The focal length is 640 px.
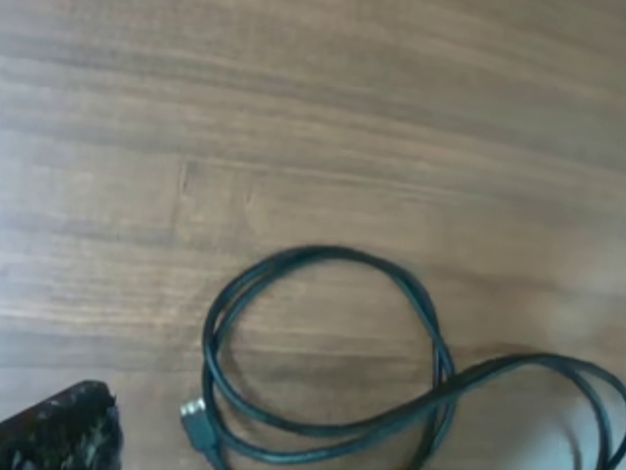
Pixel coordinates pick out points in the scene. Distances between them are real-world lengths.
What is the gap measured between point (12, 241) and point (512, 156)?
307 millimetres

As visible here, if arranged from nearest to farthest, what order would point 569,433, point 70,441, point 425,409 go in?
1. point 70,441
2. point 425,409
3. point 569,433

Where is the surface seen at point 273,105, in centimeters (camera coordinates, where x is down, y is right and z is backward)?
(-8.0, -2.3, -40.1)

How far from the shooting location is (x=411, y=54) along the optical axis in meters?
0.429

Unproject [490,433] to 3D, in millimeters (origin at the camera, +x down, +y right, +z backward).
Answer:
(129, 115, -409)

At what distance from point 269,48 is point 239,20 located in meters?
0.024

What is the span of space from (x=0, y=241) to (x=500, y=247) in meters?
0.292

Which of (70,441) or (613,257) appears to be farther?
(613,257)

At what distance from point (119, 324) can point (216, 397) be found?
0.065 m

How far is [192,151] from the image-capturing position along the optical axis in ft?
1.267

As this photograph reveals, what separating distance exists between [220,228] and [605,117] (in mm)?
301

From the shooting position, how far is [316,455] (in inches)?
14.67

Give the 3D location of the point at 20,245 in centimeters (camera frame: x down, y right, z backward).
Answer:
(0.5, -14.6, -36.0)

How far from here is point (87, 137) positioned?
37.4 centimetres

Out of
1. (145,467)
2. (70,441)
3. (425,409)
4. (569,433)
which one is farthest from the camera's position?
(569,433)

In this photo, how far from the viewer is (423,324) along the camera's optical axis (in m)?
0.406

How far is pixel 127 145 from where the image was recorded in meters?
0.378

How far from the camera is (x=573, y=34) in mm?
465

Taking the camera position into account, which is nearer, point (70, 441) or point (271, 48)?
point (70, 441)

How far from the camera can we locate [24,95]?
0.369m

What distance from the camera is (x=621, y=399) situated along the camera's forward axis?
436mm

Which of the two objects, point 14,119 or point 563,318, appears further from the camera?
point 563,318

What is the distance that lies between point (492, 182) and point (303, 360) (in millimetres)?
175
